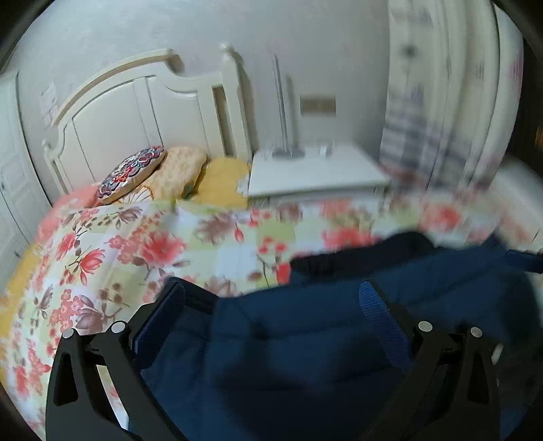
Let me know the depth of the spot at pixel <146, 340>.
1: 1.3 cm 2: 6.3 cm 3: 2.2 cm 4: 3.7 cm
2: 6.3 cm
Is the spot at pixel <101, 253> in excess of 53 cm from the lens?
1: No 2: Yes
1: No
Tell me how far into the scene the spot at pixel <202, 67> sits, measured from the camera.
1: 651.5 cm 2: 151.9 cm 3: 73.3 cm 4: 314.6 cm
3: 73.3 cm
